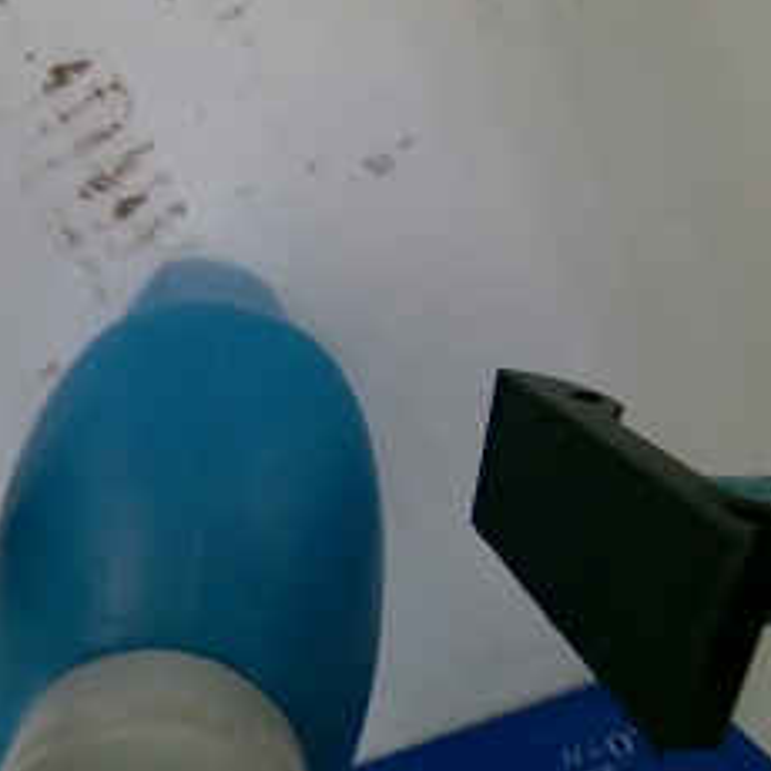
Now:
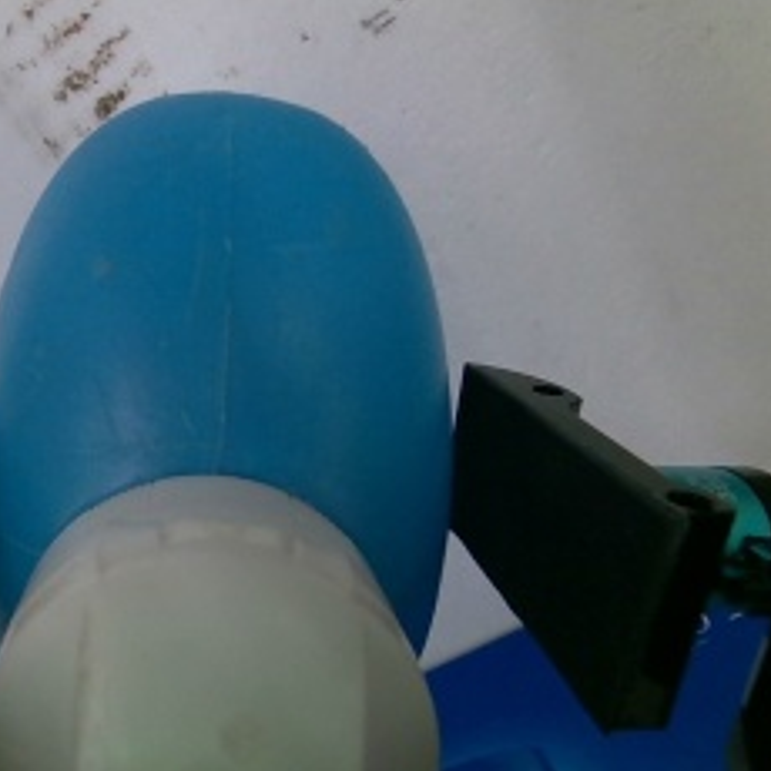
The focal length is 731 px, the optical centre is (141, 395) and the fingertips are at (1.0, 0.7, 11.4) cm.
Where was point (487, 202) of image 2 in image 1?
[466, 334]
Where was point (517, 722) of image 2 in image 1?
out of view
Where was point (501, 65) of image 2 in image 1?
[489, 213]
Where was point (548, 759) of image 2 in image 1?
out of view
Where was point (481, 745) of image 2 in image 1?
out of view
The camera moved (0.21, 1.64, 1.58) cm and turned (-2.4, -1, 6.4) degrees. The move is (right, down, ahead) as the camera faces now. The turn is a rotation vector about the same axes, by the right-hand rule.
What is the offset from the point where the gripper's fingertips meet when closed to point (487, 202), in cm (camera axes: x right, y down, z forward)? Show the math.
Same point in image 1: (466, 334)
Lens distortion: small
Corrected for the turn = (466, 334) rotated by (2.4, 1, -6.4) degrees = (473, 265)
Shift in y = 265 - 202 = 63 px
Pixels from centre = 265 - 395 = -130 px
Depth = (focal length · move down - pixels from centre · move ahead) / shift = (731 · 1.64 - (-130) · 1.58) / 63 = (1198.84 - (-205.4)) / 63 = 1404.24 / 63 = 22.3 cm
Right of the camera = (x - centre x) · depth / focal length = (487 - 141) · 22.3 / 731 = 10.6 cm
Down from the camera = (y - centre y) · depth / focal length = (202 - 395) · 22.3 / 731 = -5.9 cm
Offset = (right, down, depth) - fingertips = (10.6, -5.9, 22.3) - (1.0, 0.7, 11.4) = (9.6, -6.6, 10.9) cm
Would closing now pinch that exact spot? no
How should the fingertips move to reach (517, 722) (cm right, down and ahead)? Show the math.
Same point in image 1: out of view, so can't triangulate
Depth by eye ≈ 21.7 cm
Right of the camera ≈ 11.3 cm
Down from the camera ≈ 9.8 cm
Offset = (right, down, depth) - fingertips = (11.3, 9.8, 21.7) - (1.0, 0.7, 11.4) = (10.3, 9.1, 10.3) cm
Would closing now pinch that exact spot? no
